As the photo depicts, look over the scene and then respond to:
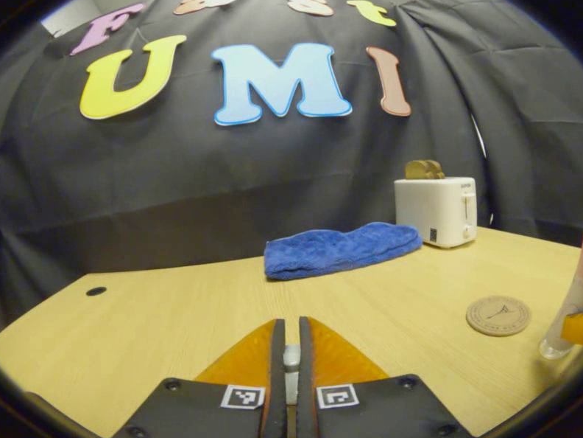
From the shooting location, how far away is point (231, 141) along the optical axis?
55.5 cm

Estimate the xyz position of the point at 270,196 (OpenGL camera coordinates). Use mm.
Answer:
(-53, 65, -594)

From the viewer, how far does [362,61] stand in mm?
601

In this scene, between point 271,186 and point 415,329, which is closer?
point 415,329

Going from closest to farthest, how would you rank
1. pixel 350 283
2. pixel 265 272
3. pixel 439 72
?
pixel 350 283, pixel 265 272, pixel 439 72

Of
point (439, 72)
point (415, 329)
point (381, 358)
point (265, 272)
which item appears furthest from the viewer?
point (439, 72)

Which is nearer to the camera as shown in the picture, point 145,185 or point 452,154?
point 145,185

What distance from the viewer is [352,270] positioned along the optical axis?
0.44 metres

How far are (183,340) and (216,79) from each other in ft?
2.25

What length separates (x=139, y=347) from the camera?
219mm

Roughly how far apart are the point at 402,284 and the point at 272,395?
0.34m

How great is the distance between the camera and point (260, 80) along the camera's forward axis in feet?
1.80

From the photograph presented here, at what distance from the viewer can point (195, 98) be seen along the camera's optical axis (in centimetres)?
52.2

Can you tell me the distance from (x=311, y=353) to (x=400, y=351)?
0.17 m

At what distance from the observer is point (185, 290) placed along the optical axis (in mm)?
425

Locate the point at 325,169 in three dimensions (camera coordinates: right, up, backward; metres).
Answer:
(0.092, 0.149, -0.616)

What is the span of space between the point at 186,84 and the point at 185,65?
0.289ft

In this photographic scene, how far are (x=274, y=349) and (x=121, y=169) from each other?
630 millimetres

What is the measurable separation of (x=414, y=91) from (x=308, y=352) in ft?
3.06

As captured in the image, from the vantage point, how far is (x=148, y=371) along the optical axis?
6.91 inches

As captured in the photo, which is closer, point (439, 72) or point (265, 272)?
point (265, 272)

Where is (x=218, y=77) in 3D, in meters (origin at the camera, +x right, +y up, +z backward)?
(-0.201, 0.452, -0.527)

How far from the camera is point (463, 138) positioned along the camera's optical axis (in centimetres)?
63.6
